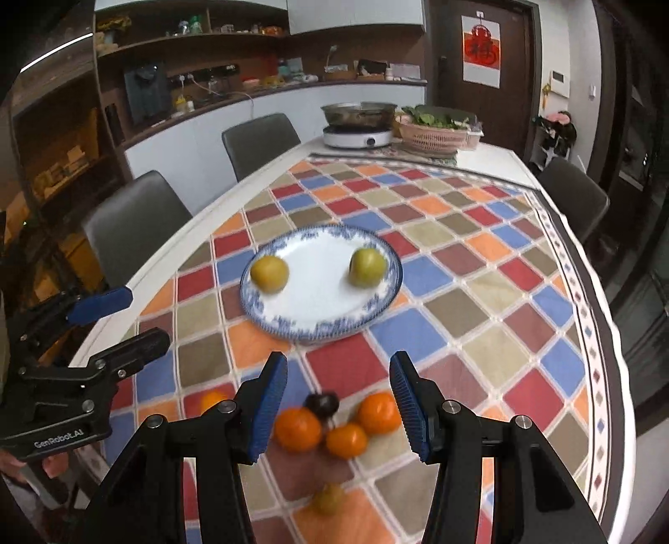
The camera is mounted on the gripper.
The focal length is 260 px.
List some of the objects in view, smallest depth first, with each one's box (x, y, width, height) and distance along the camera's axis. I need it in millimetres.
- yellow fruit: [311, 483, 34, 33], 150 mm
- orange fruit: [326, 423, 42, 36], 183 mm
- orange fruit: [274, 407, 48, 46], 184 mm
- orange fruit: [357, 391, 44, 43], 193 mm
- dark purple fruit: [304, 392, 36, 27], 209 mm
- orange fruit: [199, 390, 29, 24], 212 mm
- green fruit: [348, 248, 40, 40], 305 mm
- yellow fruit: [250, 255, 39, 39], 312 mm
- blue and white plate: [240, 225, 163, 116], 319 mm
- pink woven basket: [399, 121, 69, 34], 629 mm
- dark gray chair: [83, 171, 109, 116], 640 mm
- metal pot: [321, 102, 76, 28], 669 mm
- white induction cooker: [323, 126, 70, 23], 722 mm
- green leafy vegetable: [402, 106, 66, 24], 723 mm
- dark gray chair: [222, 113, 79, 69], 837 mm

